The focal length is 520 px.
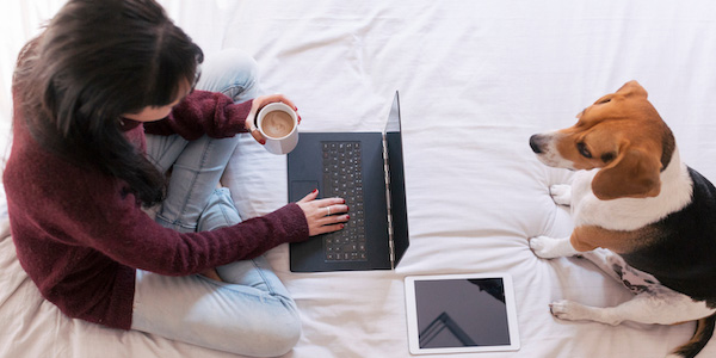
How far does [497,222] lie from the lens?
156 centimetres

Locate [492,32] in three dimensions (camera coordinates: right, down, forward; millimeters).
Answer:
(457, -498, 1771)

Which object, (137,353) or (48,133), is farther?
(137,353)

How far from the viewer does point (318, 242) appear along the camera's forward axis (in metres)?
1.51

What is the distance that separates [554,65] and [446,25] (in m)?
0.38

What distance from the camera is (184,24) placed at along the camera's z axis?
170 cm

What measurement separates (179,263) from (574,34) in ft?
4.77

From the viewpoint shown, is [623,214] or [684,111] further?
[684,111]

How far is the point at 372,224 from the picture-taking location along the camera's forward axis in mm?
1526

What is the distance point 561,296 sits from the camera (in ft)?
4.96

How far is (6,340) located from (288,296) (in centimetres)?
70

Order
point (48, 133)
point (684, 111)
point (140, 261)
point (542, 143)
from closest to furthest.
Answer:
point (48, 133) < point (140, 261) < point (542, 143) < point (684, 111)

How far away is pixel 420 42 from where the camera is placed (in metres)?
1.75

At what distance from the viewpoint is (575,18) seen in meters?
1.78

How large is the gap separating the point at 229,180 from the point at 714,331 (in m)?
1.46

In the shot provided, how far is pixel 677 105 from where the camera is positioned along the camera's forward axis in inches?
66.2

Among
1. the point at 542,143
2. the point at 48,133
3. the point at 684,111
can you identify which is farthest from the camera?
the point at 684,111

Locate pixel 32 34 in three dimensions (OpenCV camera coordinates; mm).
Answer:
(-996, -444, 1594)

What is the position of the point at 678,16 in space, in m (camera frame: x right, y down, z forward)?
(1.10, -0.56, 1.78)

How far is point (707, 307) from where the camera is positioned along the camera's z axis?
1.34m

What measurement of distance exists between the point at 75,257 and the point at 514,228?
118 centimetres

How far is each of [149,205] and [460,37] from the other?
1.12m

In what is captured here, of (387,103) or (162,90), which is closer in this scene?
(162,90)
